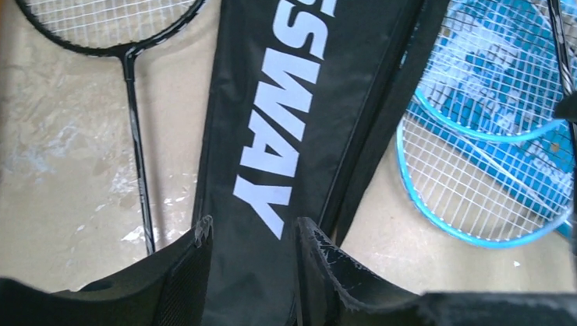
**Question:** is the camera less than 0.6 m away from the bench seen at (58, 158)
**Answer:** yes

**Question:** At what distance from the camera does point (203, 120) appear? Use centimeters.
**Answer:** about 29.0 cm

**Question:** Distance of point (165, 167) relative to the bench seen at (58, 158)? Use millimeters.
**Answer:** about 89 mm

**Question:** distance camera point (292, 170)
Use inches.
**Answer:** about 11.3 in

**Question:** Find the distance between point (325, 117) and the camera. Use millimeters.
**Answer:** about 292 mm

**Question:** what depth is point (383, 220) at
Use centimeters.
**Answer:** about 30.1 cm

